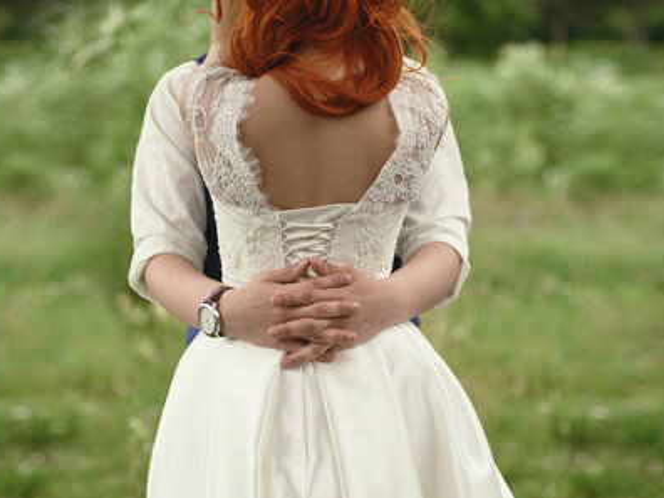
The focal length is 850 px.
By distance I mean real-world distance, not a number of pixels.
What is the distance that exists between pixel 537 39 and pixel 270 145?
15.3 metres

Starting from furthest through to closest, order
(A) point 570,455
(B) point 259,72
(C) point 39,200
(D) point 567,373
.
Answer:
(C) point 39,200
(D) point 567,373
(A) point 570,455
(B) point 259,72

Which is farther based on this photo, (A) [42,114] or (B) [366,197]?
(A) [42,114]

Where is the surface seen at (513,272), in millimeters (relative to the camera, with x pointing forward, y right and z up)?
(7558, 1619, -209)

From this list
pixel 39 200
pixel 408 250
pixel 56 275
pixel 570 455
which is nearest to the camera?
pixel 408 250

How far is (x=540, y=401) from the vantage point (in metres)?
5.20

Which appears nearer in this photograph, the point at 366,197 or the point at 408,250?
the point at 366,197

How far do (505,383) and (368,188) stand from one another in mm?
3948

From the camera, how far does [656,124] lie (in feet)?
38.3

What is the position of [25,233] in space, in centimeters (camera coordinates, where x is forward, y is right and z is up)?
(894, -325, 16)

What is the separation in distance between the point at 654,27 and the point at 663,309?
25.4 feet

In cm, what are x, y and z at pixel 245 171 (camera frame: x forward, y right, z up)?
(148, -15, 13)

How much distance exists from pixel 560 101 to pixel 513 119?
0.77 m

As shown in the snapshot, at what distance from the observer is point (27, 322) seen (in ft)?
23.4

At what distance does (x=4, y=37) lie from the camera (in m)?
10.7

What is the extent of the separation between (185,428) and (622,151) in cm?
1111

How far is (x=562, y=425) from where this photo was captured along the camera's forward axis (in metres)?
4.82

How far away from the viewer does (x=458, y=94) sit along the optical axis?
979cm

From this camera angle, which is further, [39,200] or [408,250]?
[39,200]

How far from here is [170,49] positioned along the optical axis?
4485 millimetres

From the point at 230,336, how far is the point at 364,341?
256 millimetres

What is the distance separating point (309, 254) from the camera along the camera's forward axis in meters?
1.61

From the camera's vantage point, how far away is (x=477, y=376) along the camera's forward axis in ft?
16.6
